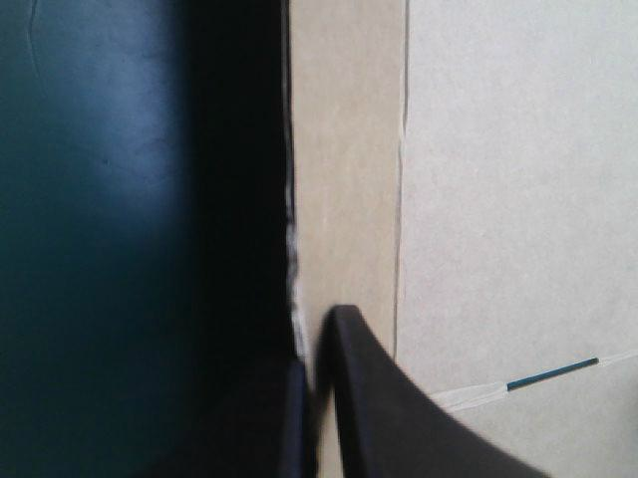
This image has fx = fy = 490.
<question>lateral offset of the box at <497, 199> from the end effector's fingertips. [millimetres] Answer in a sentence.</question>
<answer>My estimate is 73 mm to the right.</answer>
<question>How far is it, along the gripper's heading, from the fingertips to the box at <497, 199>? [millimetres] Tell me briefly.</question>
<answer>About 88 mm along the axis.</answer>
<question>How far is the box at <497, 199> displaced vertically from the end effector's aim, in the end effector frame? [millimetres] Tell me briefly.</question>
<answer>Target offset 7 mm up.</answer>
